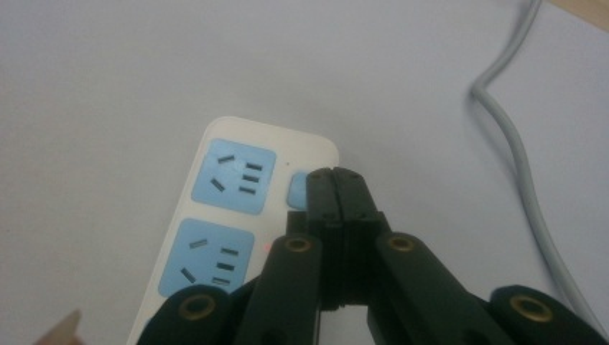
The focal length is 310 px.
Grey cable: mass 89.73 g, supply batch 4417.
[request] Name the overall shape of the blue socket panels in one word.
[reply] Rectangular
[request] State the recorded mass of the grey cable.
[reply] 89.73 g
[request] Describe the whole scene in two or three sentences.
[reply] A white power strip with blue socket panels lies on a pale, plain surface, partly hidden behind a dark gripper that reaches in from the bottom of the view. A grey cable bends along the right side, and a blurry tan object pokes in at the lower left.
[request] Can you estimate how far the small blue switch at [296, 189] is from the surface at [75, 42], in centimetres? Tell me briefly.
[reply] Around 18.0 centimetres, point to point.
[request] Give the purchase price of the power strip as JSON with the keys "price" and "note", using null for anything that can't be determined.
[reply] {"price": null, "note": "The purchase price can't be told from the photo."}
